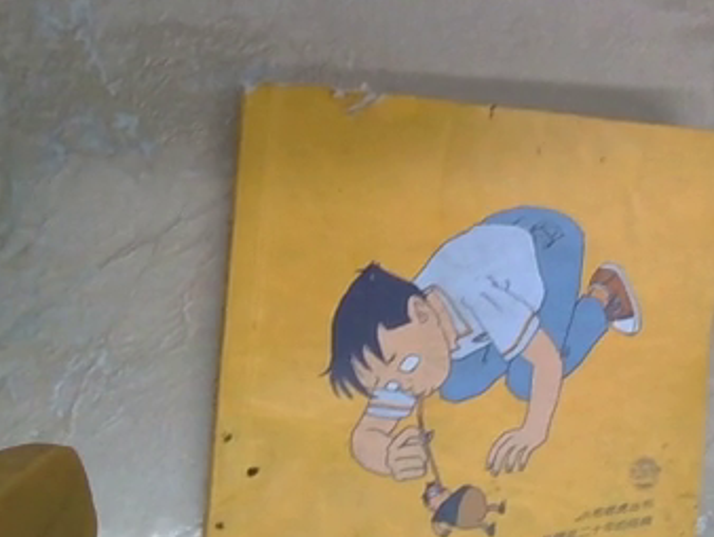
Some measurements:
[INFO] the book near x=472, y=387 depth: 0.23 m
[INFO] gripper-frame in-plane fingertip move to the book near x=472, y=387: 0.01 m left; 0.08 m down
